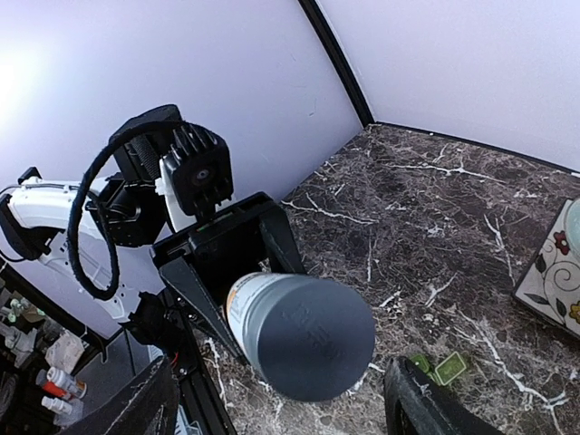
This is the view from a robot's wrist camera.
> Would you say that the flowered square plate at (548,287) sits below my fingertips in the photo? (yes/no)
No.
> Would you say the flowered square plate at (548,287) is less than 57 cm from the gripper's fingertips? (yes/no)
Yes.
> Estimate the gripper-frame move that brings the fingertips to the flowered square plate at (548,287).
Right 35.4 cm; down 12.5 cm; forward 16.9 cm.
